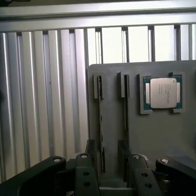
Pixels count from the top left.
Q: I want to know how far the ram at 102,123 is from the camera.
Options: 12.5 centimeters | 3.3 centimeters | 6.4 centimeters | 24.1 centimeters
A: 24.1 centimeters
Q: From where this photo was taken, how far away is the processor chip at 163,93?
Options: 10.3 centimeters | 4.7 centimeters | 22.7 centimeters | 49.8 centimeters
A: 22.7 centimeters
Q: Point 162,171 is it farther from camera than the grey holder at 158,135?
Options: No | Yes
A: No
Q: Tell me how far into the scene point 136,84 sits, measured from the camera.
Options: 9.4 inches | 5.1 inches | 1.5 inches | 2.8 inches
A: 9.4 inches
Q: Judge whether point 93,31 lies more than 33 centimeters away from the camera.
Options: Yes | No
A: No
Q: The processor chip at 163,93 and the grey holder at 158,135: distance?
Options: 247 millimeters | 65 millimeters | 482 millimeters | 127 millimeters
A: 65 millimeters
